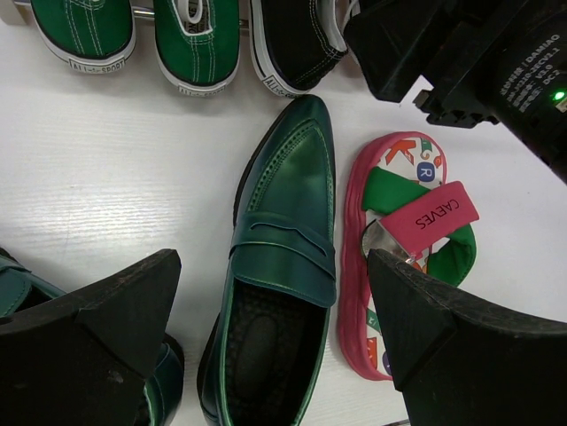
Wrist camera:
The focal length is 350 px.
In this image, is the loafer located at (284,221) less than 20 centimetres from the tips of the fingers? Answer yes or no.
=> yes
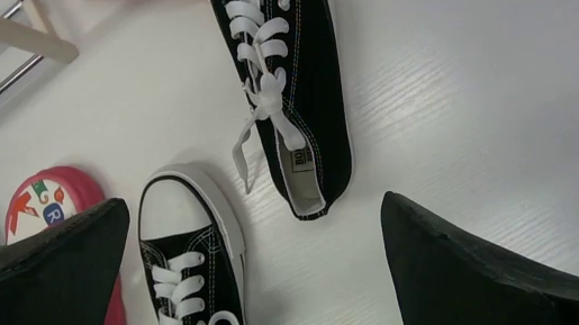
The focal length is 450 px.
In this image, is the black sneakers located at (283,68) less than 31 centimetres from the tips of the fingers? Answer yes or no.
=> yes
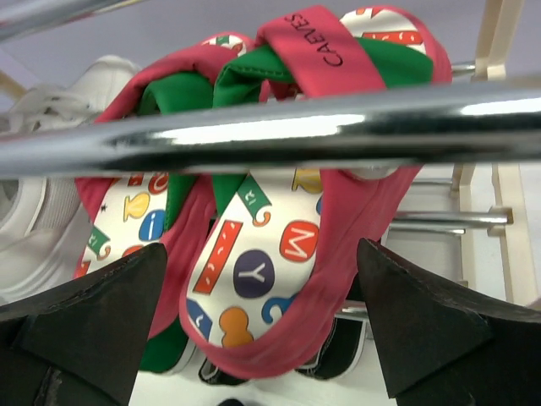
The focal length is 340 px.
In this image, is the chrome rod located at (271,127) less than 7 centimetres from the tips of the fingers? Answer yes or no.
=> no
